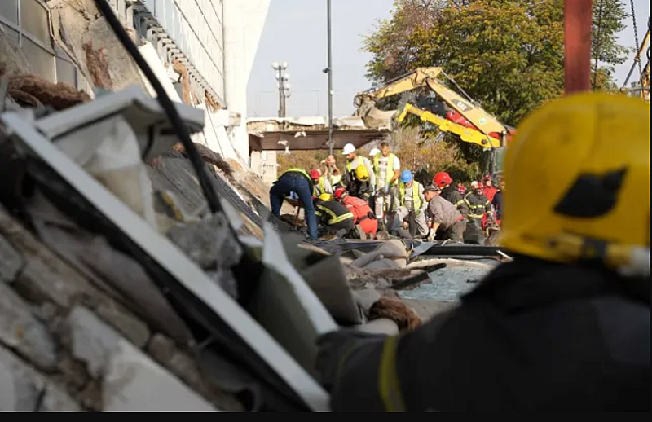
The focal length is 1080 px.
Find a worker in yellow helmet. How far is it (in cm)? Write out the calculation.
Position in the image: (539, 292)
Endpoints: (432, 409), (647, 106)
Apparent span = √((647 - 432)² + (409 - 106)²) = 372 px
Real span ≈ 55.3 cm
Depth = focal length × real span / apparent span = 1080 × 55.3 / 372 = 160.5 cm
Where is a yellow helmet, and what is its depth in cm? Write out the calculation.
Position in the image: (580, 182)
Endpoints: (559, 260), (605, 94)
Apparent span = √((605 - 559)² + (260 - 94)²) = 172 px
Real span ≈ 25.8 cm
Depth = focal length × real span / apparent span = 1080 × 25.8 / 172 = 162.0 cm
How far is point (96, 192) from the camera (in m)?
1.87
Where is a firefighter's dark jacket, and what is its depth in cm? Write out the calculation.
Position in the image: (513, 348)
Endpoints: (332, 377), (648, 323)
Apparent span = √((648 - 332)² + (377 - 323)²) = 321 px
Real span ≈ 47.0 cm
Depth = focal length × real span / apparent span = 1080 × 47.0 / 321 = 158.1 cm
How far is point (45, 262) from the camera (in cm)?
192.9
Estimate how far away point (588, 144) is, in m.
1.61
